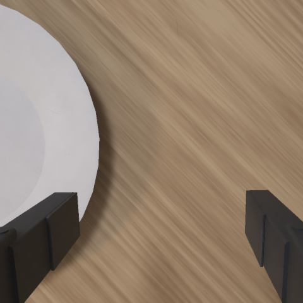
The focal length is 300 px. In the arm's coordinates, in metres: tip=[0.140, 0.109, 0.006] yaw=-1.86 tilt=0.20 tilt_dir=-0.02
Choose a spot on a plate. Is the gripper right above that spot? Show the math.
Plate: at (0, 118)
Where the gripper would land: (177, 190)
Gap right in the image ≈ -0.134 m
Gap up in the image ≈ 0.056 m
Image right, in the arm's axes = (cos(yaw), sin(yaw)) = (cos(-1.86), sin(-1.86)) = (-0.285, -0.958)
Image up, in the arm's axes = (-sin(yaw), cos(yaw)) = (0.958, -0.285)
Move = gap right × image right + gap up × image up = -0.134 × (-0.285, -0.958) + 0.056 × (0.958, -0.285) = (0.092, 0.112) m
Target = tip + move = (0.140, 0.109) + (0.092, 0.112) = (0.232, 0.221) m
Length of the move = √(0.092² + 0.112²) = 0.145 m
Lined up (within 0.02 m)? 0.145 ≥ 0.02, so no
